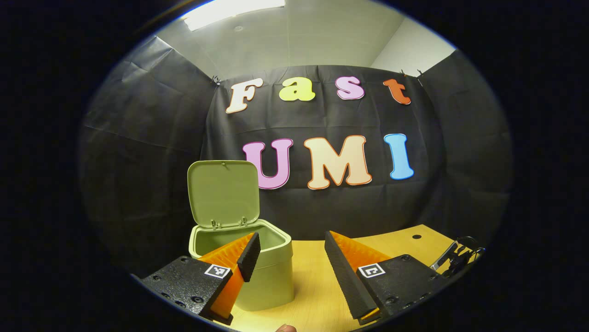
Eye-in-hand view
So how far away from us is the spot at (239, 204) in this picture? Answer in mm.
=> 373 millimetres
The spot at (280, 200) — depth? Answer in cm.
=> 76.4 centimetres
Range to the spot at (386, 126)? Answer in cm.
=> 67.4 centimetres
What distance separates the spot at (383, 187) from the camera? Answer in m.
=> 0.661 metres
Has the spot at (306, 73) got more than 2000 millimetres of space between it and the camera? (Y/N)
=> N
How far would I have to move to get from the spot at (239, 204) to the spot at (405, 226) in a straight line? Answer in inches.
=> 34.8 inches
